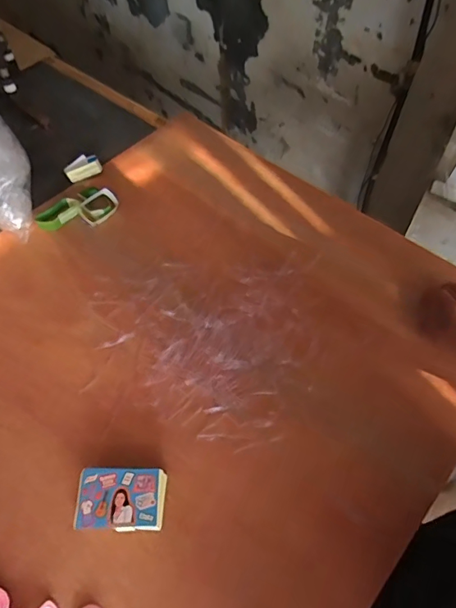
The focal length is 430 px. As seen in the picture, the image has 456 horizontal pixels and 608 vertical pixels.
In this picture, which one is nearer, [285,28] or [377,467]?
[377,467]

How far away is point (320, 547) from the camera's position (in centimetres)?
50.4

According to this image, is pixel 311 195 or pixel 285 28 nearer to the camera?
pixel 311 195

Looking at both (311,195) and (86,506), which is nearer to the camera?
(86,506)

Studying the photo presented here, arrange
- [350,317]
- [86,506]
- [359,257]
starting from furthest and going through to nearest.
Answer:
1. [359,257]
2. [350,317]
3. [86,506]

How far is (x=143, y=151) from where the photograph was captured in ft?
3.006

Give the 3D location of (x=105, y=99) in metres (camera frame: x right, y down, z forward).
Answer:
(-0.297, -0.496, 1.052)

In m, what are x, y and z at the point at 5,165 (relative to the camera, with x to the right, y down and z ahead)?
(-0.372, -0.232, 0.728)

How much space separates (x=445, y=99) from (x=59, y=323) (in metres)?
1.035

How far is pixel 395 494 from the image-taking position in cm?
52.9

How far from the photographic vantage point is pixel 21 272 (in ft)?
2.390

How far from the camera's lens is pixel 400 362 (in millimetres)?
624

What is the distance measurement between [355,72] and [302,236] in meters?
0.650

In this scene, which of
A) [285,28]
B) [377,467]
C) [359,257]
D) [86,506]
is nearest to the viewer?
[86,506]

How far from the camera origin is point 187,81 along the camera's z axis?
1722 millimetres

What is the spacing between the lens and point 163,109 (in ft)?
6.624

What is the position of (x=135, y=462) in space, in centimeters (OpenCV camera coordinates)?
(-11.8, 20.2, 55.5)

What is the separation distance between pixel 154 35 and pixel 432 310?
1.618 m

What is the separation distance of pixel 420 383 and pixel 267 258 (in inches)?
11.91

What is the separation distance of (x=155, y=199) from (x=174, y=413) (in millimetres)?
427

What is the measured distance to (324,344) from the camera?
63.3 cm

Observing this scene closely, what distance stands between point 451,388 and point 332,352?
16.8cm

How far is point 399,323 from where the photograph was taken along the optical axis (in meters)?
0.644
